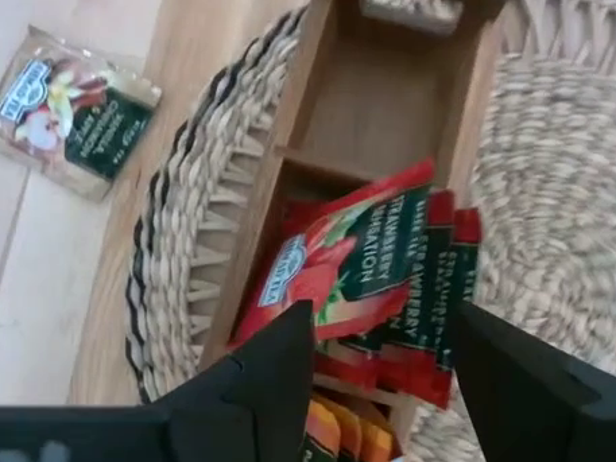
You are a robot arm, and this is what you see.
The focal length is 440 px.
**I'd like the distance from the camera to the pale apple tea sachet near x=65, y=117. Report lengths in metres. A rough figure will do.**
around 0.21 metres

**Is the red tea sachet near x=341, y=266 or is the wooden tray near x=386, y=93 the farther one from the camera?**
the wooden tray

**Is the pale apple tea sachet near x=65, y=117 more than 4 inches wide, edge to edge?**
no

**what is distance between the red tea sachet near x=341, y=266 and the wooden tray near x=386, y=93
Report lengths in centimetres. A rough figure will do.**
around 11 centimetres

